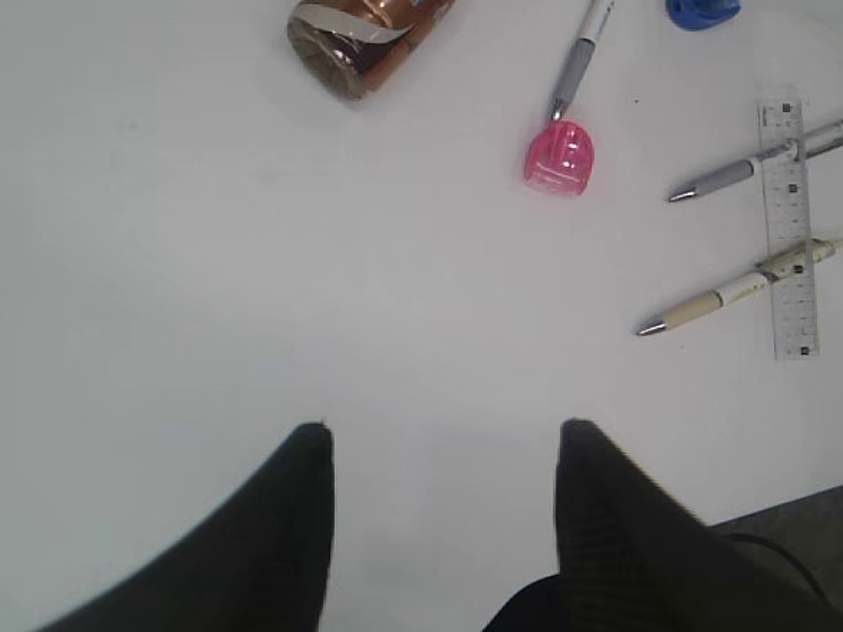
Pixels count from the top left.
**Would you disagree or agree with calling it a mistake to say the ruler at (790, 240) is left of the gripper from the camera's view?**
agree

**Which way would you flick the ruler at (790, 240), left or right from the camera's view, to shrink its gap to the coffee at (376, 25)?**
left

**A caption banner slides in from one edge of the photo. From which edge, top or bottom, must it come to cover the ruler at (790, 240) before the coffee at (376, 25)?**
bottom

